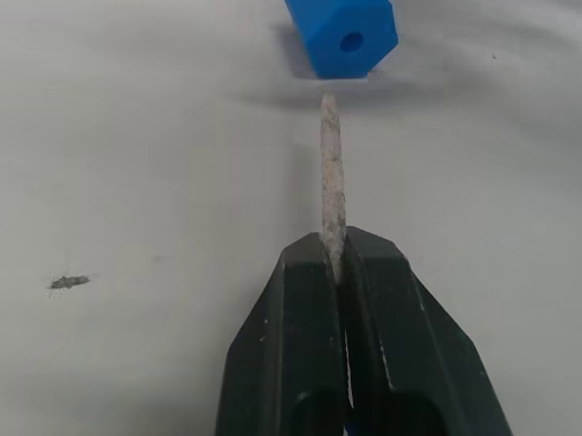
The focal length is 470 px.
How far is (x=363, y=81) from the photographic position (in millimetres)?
156

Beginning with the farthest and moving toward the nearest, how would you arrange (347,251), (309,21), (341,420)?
1. (309,21)
2. (347,251)
3. (341,420)

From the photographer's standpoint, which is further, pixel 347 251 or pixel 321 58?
pixel 321 58

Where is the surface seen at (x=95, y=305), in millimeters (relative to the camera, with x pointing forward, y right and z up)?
(100, -42, -19)

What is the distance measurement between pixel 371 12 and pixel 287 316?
0.10 meters

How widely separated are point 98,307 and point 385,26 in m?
0.11

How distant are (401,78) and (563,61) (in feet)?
0.23

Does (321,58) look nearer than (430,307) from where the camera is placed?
No

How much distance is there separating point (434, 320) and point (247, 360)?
2.7 cm

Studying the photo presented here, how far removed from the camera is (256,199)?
12.0 centimetres

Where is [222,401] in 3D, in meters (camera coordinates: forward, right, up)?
(0.061, -0.009, -0.024)

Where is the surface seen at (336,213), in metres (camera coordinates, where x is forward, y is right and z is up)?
(0.091, 0.009, 0.001)

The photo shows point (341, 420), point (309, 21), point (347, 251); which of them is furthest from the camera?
point (309, 21)

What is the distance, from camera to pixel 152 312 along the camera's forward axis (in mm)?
101

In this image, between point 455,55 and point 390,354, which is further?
point 455,55

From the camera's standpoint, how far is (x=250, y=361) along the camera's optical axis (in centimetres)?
6.4

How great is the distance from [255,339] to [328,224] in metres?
0.03

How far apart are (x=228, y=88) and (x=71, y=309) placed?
81mm

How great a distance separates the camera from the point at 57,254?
106 millimetres

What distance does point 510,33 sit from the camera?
17.7cm

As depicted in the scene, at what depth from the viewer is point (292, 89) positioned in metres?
0.15

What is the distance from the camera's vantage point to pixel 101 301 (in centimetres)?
10.1

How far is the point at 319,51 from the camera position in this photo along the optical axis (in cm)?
14.3
